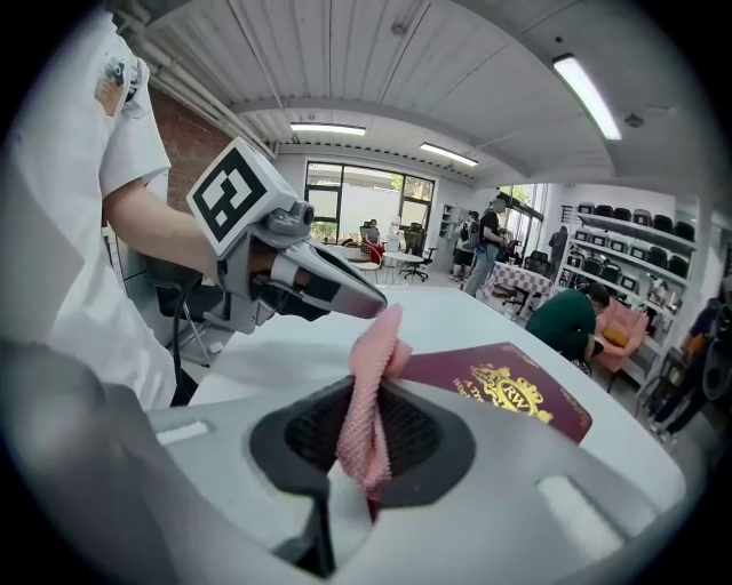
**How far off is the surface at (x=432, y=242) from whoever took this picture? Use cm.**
462cm

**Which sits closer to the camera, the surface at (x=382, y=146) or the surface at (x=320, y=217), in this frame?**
The surface at (x=382, y=146)

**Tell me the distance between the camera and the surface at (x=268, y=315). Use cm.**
16cm

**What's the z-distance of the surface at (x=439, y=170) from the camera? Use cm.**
393cm

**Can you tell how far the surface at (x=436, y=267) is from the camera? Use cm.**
477cm

